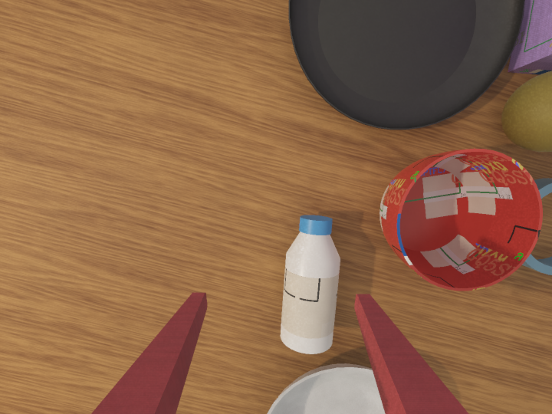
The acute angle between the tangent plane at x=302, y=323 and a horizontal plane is 18°.
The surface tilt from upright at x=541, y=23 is 0°.
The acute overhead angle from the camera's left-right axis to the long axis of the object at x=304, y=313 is 86°.
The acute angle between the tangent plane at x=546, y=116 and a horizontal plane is 50°.
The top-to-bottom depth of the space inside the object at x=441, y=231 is 2.6 inches.
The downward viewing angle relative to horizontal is 82°.
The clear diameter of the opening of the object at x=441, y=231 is 4.2 inches.
